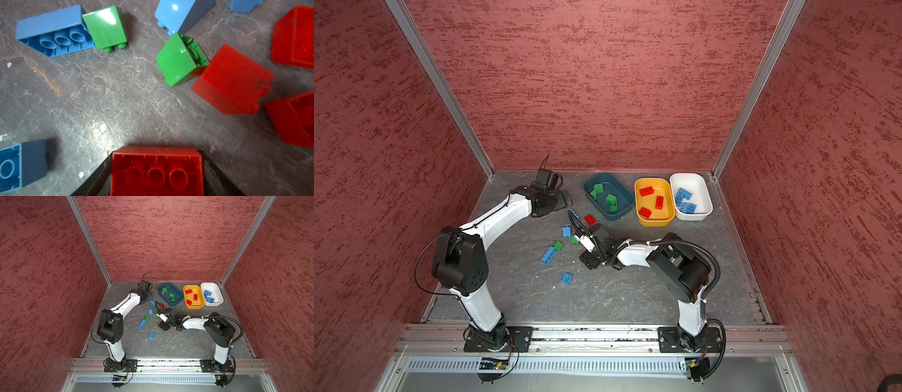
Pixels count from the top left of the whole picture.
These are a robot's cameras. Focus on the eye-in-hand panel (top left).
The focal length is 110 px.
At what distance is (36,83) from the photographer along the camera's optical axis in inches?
4.94

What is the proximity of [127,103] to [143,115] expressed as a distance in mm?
20

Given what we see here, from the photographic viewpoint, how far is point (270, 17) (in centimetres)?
11.6

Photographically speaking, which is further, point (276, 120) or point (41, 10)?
point (41, 10)

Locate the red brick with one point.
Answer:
[156,174]

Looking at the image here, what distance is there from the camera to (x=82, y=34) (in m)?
0.111

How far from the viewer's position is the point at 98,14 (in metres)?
0.098

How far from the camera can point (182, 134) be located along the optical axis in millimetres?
102

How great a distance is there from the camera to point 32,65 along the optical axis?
13.0cm

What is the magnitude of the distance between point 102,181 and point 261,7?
207 mm

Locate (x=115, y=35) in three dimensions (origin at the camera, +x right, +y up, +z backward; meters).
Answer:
(-0.039, 0.055, -0.107)

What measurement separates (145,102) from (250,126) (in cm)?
9.7

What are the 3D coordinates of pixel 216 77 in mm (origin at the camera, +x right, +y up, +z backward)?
(44, 12, -78)

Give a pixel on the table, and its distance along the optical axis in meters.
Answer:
(119, 101), 0.113 meters

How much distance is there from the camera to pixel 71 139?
0.110 meters

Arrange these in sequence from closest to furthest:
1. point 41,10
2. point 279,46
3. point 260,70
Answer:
point 260,70 < point 279,46 < point 41,10

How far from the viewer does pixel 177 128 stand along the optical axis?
104 mm

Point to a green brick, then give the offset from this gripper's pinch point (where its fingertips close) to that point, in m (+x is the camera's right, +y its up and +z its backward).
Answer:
(180,61), offset (0.021, 0.076, 0.007)

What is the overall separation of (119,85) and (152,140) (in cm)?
6.2

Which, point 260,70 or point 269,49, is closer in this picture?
point 260,70
